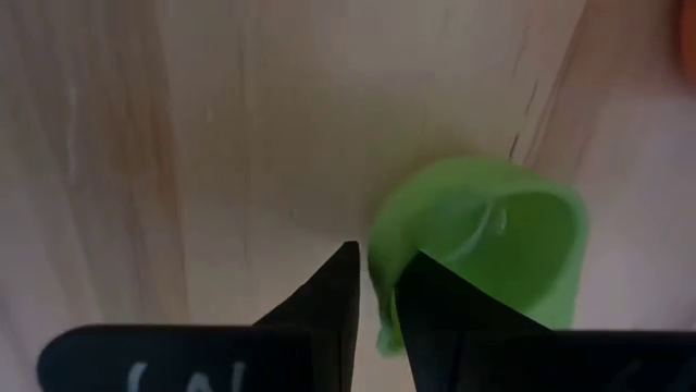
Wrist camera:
[request] Is the green cup near (492, 219) positioned to the left or right of the gripper in this frame?
[A] right
[B] left
[reply] [A] right
[request] Robot, how far forward along the approach axis is the green cup near (492, 219) from your fingertips?
[reply] 1.0 centimetres.
